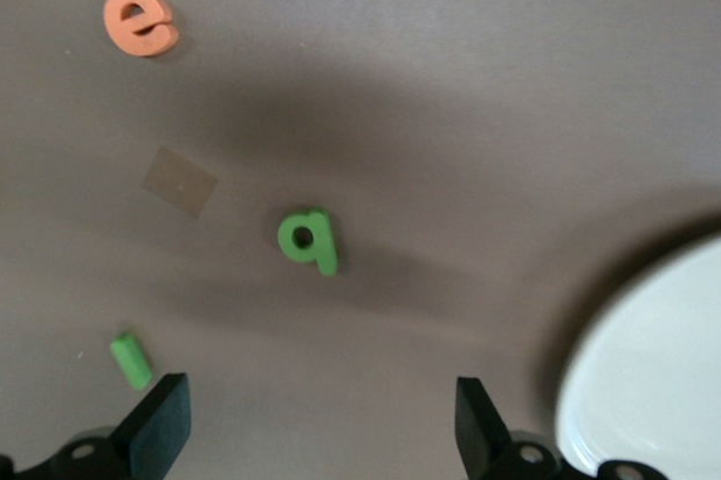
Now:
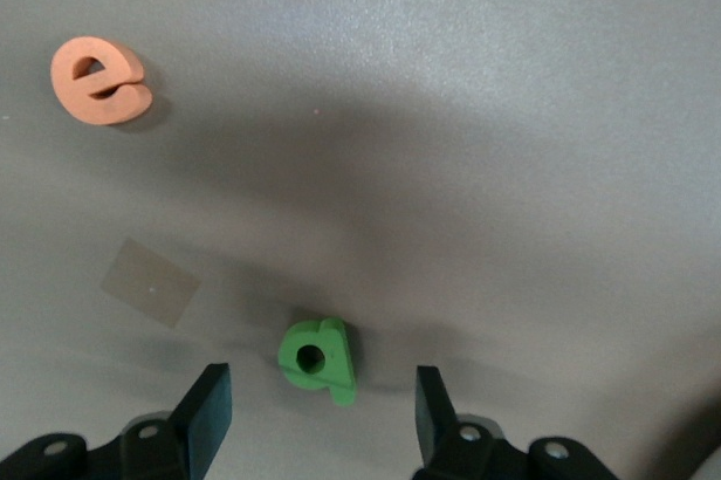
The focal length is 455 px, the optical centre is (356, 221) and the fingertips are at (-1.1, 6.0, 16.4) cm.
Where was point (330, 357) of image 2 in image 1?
[317, 236]
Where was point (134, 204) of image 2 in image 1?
[165, 119]
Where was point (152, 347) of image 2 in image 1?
[182, 233]
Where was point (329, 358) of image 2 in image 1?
[316, 237]
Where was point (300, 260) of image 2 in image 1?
[293, 161]
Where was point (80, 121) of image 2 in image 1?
[125, 52]
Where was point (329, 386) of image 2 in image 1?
[316, 260]
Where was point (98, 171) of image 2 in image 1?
[138, 93]
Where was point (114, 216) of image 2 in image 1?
[150, 129]
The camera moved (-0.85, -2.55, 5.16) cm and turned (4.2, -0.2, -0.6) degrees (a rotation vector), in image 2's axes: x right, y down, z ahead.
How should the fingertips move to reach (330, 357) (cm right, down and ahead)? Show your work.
Match in image 1: (317, 236)
Lens distortion: small
Corrected for the turn = (317, 236) rotated by (-4.2, 0.2, 0.6) degrees = (318, 269)
Parallax in y = 269 − 357 = -88 px
Pixels from centre = 269 − 221 = 48 px
Depth = (focal length × move down − pixels from centre × move ahead) / parallax = (455 × (-2.55) − 48 × 5.16) / (-88) = (-1160.25 − 247.68) / (-88) = -1407.93 / (-88) = 16.0 cm
Right of the camera = (x − centre x) × depth / focal length = (330 − 356) × 16.0 / 455 = -0.9 cm
Down from the camera = (y − centre y) × depth / focal length = (357 − 221) × 16.0 / 455 = 4.8 cm
From the fingertips = (right, down, depth) − fingertips = (-0.9, 4.8, 16.0) − (-1.1, 6.0, 16.4) = (0.2, -1.2, -0.4) cm
Would the fingertips close on that exact spot? maybe
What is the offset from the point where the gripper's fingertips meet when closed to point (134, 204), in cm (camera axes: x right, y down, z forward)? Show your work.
Match in image 1: (165, 119)
Lens distortion: small
Corrected for the turn = (165, 119) rotated by (-4.2, 0.2, 0.6) degrees = (170, 152)
Parallax in y = 152 − 204 = -52 px
Pixels from centre = 152 − 221 = -69 px
Depth = (focal length × move down − pixels from centre × move ahead) / parallax = (455 × (-2.55) − (-69) × 5.16) / (-52) = (-1160.25 − (-356.04)) / (-52) = -804.21 / (-52) = 15.5 cm
Right of the camera = (x − centre x) × depth / focal length = (134 − 356) × 15.5 / 455 = -7.6 cm
Down from the camera = (y − centre y) × depth / focal length = (204 − 221) × 15.5 / 455 = -0.6 cm
From the fingertips = (right, down, depth) − fingertips = (-7.6, -0.6, 15.5) − (-1.1, 6.0, 16.4) = (-6.5, -6.6, -0.9) cm
Would the fingertips close on that exact spot? no
